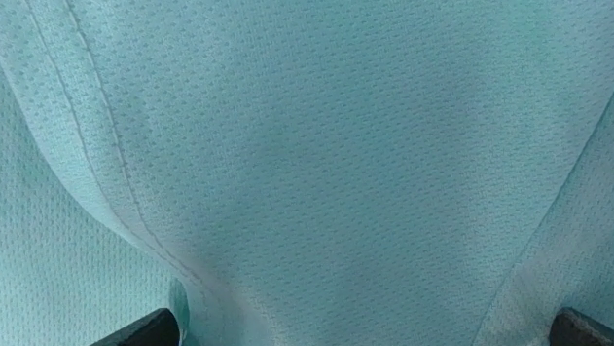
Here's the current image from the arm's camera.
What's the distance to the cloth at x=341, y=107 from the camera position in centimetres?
13.1 centimeters
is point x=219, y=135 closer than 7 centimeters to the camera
no
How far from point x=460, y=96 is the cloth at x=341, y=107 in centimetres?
2.5 centimeters
